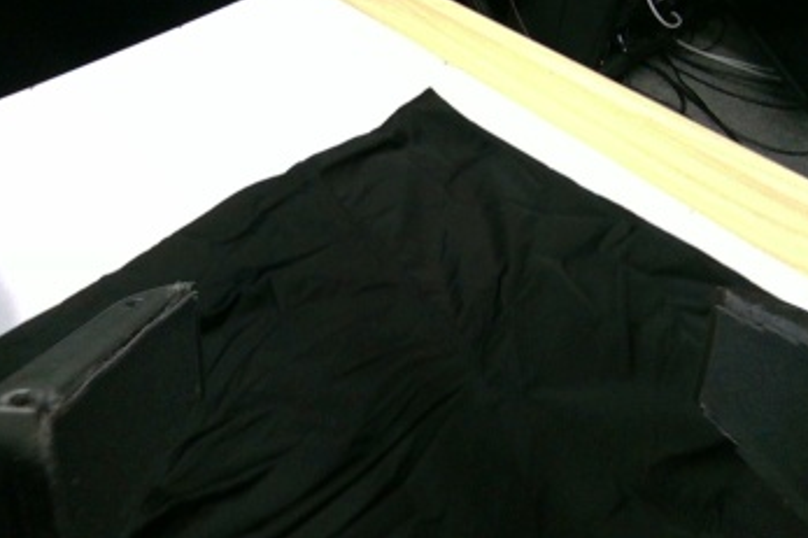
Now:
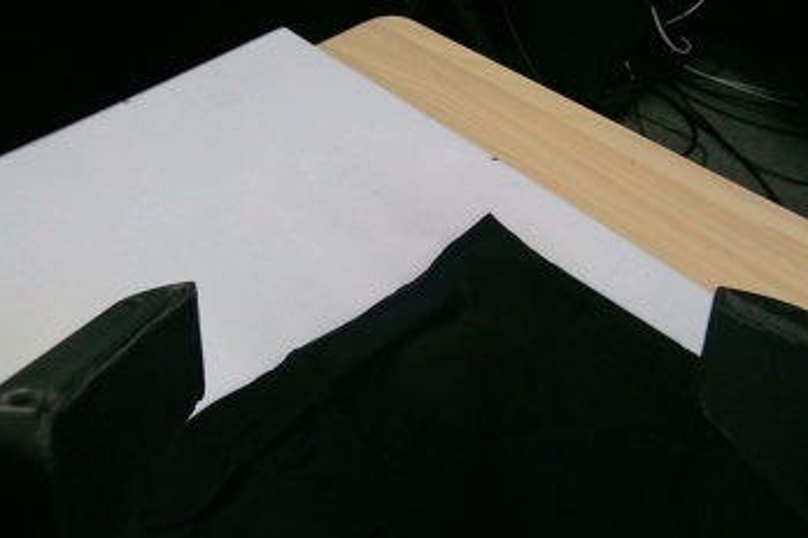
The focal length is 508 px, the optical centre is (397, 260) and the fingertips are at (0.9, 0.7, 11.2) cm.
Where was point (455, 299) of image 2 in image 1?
[400, 135]
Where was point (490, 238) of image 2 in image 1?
[429, 103]
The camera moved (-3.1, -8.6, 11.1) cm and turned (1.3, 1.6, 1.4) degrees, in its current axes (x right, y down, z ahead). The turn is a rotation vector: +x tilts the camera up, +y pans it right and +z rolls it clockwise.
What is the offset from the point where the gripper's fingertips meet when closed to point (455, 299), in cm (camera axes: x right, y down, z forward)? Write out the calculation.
Match in image 1: (400, 135)
Lens distortion: small
Corrected for the turn = (400, 135) rotated by (-1.3, -1.6, -1.4) degrees = (383, 147)
Parallax in y = 147 - 299 = -152 px
Pixels from centre = 147 - 260 = -113 px
Depth = (focal length · move down - pixels from centre · move ahead) / parallax = (508 · (-8.6) - (-113) · 11.1) / (-152) = (-4368.8 - (-1254.3)) / (-152) = -3114.5 / (-152) = 20.5 cm
Right of the camera = (x - centre x) · depth / focal length = (455 - 397) · 20.5 / 508 = 2.3 cm
Down from the camera = (y - centre y) · depth / focal length = (299 - 260) · 20.5 / 508 = 1.6 cm
From the fingertips = (right, down, depth) - fingertips = (2.3, 1.6, 20.5) - (0.9, 0.7, 11.2) = (1.4, 0.9, 9.3) cm
Between the fingers? no
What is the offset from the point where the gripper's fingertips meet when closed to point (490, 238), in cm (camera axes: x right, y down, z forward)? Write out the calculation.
Match in image 1: (429, 103)
Lens distortion: small
Corrected for the turn = (429, 103) rotated by (-1.3, -1.6, -1.4) degrees = (411, 115)
Parallax in y = 115 - 238 = -123 px
Pixels from centre = 115 - 260 = -145 px
Depth = (focal length · move down - pixels from centre · move ahead) / parallax = (508 · (-8.6) - (-145) · 11.1) / (-123) = (-4368.8 - (-1609.5)) / (-123) = -2759.3 / (-123) = 22.4 cm
Right of the camera = (x - centre x) · depth / focal length = (490 - 397) · 22.4 / 508 = 4.1 cm
Down from the camera = (y - centre y) · depth / focal length = (238 - 260) · 22.4 / 508 = -1.0 cm
From the fingertips = (right, down, depth) - fingertips = (4.1, -1.0, 22.4) - (0.9, 0.7, 11.2) = (3.2, -1.7, 11.2) cm
Between the fingers? no
